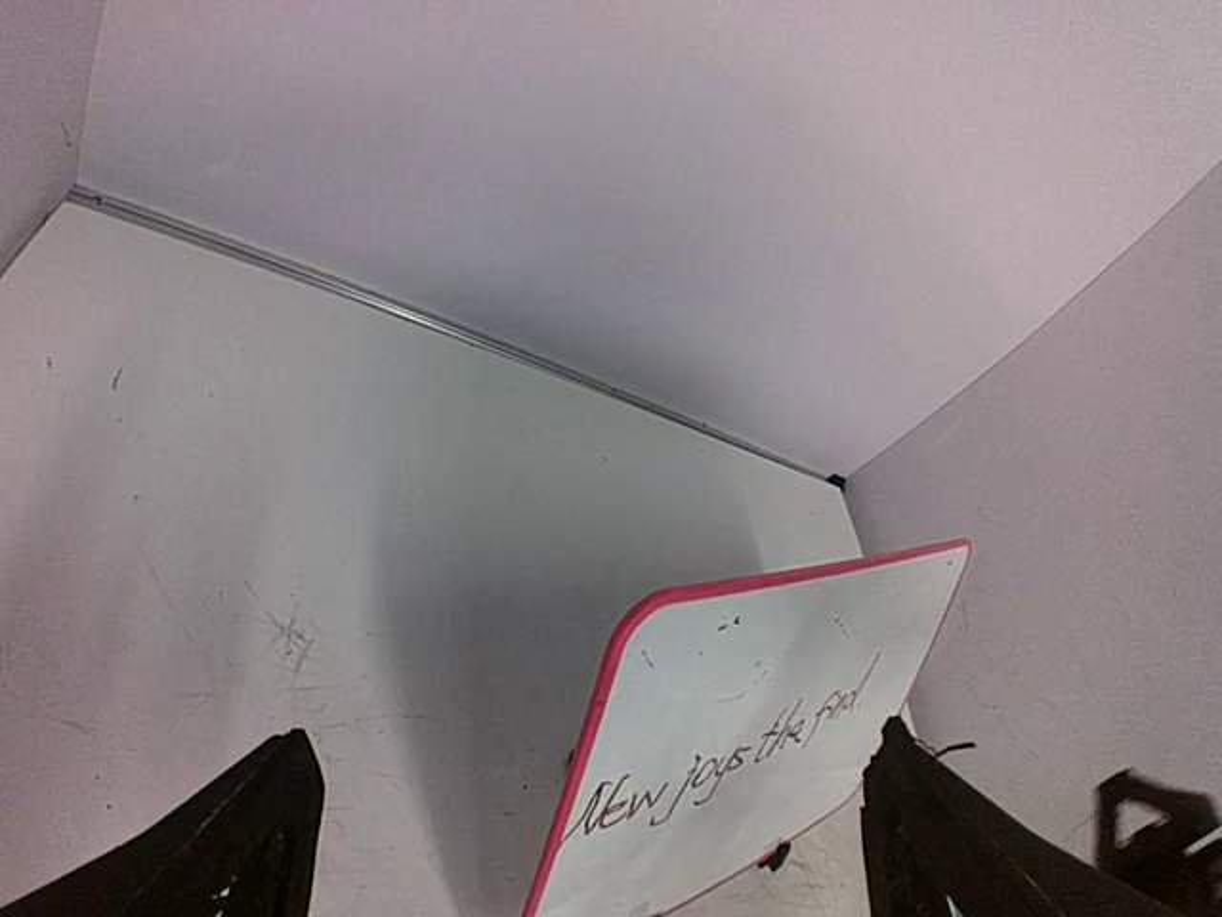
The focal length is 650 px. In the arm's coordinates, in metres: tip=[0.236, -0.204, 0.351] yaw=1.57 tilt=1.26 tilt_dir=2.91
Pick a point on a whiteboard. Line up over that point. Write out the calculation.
Whiteboard: at (745, 696)
Going straight down, the gripper lands at: (257, 850)
Error right in the image ≈ 0.202 m
Error up in the image ≈ 0.098 m
Image right, in the arm's axes = (cos(yaw), sin(yaw)) = (cos(1.57), sin(1.57)) = (0.001, 1.000)
Image up, in the arm's axes = (-sin(yaw), cos(yaw)) = (-1.000, 0.001)
Move = error right × image right + error up × image up = 0.202 × (0.001, 1.000) + 0.098 × (-1.000, 0.001) = (-0.098, 0.202) m
Target = tip + move = (0.236, -0.204) + (-0.098, 0.202) = (0.138, -0.002) m
Distance to move = √((-0.098)² + 0.202²) = 0.225 m
Lined up already (within 0.02 m)? 0.225 ≥ 0.02, so no
